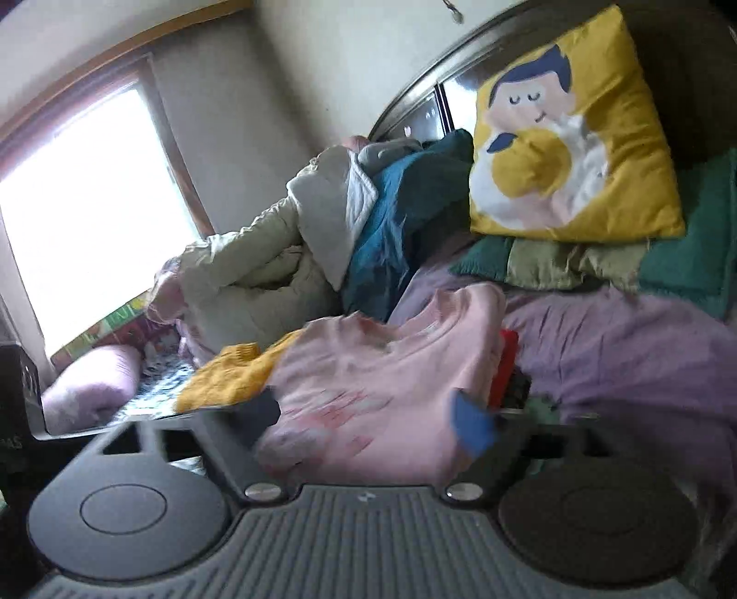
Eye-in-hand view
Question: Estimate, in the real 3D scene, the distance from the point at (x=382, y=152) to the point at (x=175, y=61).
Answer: 179.6 centimeters

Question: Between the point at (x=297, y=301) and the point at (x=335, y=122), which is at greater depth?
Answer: The point at (x=335, y=122)

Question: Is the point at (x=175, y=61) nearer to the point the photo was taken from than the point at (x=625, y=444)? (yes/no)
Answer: No

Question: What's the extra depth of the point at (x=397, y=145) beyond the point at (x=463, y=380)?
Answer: 56.7 centimeters

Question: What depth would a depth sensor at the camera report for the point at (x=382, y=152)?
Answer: 71.4 centimeters

